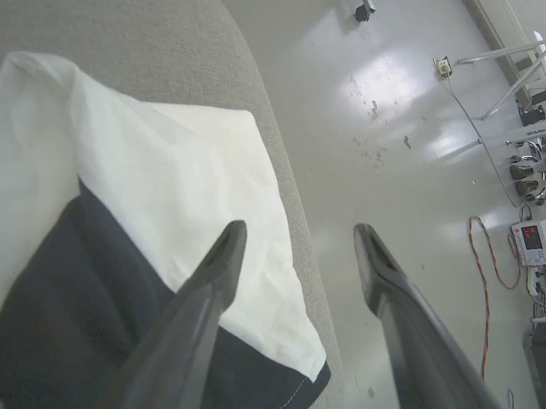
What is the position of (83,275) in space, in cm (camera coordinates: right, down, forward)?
(-10.5, 3.9, 15.9)

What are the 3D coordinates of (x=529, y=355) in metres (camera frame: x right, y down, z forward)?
(1.549, 0.919, 1.545)

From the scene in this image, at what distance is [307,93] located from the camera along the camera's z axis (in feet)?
3.179

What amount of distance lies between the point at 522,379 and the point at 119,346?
2.185 metres

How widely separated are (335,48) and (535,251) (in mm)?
1936

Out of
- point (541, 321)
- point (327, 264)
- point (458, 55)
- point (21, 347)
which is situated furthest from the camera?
point (458, 55)

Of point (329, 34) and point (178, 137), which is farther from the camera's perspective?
point (329, 34)

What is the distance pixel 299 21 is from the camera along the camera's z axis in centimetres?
102.9

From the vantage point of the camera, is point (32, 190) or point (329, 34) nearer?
point (32, 190)

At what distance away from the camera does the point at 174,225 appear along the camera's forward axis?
199mm

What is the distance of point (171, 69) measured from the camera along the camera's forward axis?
0.234 metres

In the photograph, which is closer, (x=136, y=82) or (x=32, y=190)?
(x=32, y=190)

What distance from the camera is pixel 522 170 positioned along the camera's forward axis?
2.072 m

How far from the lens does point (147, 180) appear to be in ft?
0.626

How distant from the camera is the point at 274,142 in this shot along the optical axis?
11.83 inches

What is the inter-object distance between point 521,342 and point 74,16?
2307 mm

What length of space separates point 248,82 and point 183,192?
15.9cm

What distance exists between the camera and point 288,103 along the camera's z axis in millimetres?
909

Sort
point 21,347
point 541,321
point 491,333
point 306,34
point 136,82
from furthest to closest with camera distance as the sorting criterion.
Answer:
point 541,321 → point 491,333 → point 306,34 → point 136,82 → point 21,347

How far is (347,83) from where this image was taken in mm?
1111

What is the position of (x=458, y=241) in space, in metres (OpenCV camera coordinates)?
(0.925, 0.184, 1.336)

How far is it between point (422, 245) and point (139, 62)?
4.042 feet

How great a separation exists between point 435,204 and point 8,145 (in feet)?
4.798
